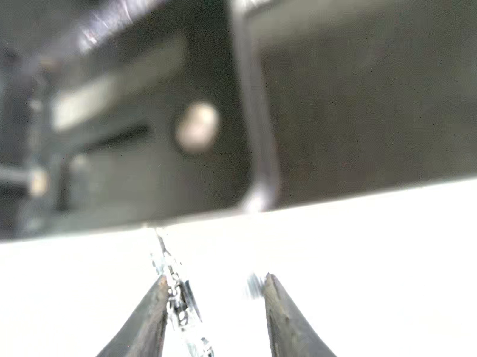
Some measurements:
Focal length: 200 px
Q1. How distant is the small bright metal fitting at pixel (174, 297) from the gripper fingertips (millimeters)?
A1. ~19 millimetres.

